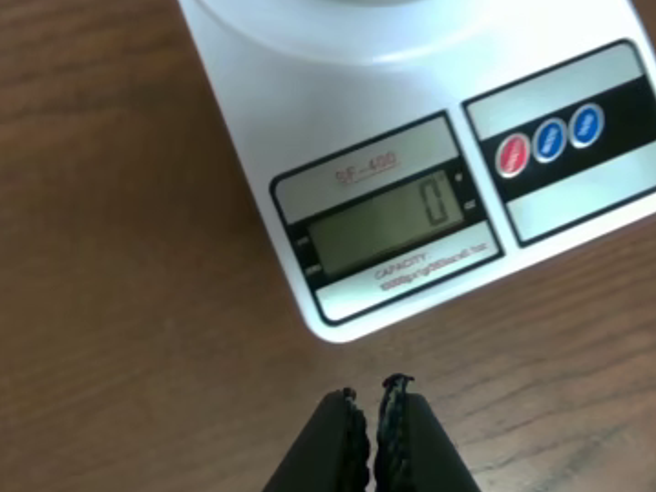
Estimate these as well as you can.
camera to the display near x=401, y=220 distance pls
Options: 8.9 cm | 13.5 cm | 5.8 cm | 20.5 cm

20.5 cm

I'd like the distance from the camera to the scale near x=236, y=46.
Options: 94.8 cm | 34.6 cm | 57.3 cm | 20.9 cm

20.9 cm

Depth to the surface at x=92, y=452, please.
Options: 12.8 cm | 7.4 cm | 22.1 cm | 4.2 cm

22.1 cm

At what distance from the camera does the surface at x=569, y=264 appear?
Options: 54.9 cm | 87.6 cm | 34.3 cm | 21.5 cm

21.5 cm

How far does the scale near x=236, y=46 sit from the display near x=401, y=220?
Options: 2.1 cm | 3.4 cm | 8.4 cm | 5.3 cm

8.4 cm

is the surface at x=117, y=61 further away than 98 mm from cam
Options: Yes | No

Yes

